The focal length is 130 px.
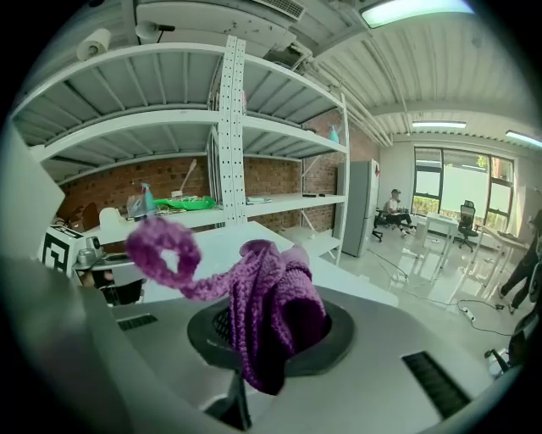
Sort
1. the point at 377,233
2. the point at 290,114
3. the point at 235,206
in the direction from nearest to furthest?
the point at 235,206
the point at 290,114
the point at 377,233

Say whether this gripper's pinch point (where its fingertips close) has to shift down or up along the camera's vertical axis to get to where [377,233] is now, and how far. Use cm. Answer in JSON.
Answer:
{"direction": "down", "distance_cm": 29.8}

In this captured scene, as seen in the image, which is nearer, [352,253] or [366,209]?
[366,209]

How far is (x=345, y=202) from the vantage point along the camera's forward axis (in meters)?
1.06

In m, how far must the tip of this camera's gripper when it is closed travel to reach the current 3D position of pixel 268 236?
0.23

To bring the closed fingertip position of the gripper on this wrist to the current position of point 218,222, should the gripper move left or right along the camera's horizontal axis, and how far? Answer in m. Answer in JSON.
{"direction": "left", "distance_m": 0.228}

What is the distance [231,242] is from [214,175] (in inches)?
34.87

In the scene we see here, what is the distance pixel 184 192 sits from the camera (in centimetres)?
94.8

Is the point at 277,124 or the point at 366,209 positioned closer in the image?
the point at 277,124

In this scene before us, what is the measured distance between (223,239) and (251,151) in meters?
1.00

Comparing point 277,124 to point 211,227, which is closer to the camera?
point 277,124

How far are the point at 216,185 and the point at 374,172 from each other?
205.1 centimetres

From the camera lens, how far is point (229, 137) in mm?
468

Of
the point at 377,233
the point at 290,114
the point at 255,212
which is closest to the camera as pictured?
the point at 255,212

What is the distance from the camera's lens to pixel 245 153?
1070mm

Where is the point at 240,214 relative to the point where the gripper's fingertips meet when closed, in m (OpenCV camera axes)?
(-0.141, -0.073, 0.475)

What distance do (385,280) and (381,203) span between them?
317.0 centimetres

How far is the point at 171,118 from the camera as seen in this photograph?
0.33m

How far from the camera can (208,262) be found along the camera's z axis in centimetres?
22.5

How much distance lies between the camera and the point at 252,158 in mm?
1208

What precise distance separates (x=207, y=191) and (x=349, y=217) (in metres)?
1.98

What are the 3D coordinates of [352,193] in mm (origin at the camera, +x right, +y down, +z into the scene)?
(1212, -376, 1741)

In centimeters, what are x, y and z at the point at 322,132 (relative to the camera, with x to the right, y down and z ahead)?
(75.1, -130.7, 166.4)

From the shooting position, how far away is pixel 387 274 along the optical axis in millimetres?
1365

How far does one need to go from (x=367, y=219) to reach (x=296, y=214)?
1.09 m

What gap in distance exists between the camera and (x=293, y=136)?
2.106 ft

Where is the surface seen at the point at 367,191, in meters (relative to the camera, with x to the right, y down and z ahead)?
(1.339, -0.373, 1.541)
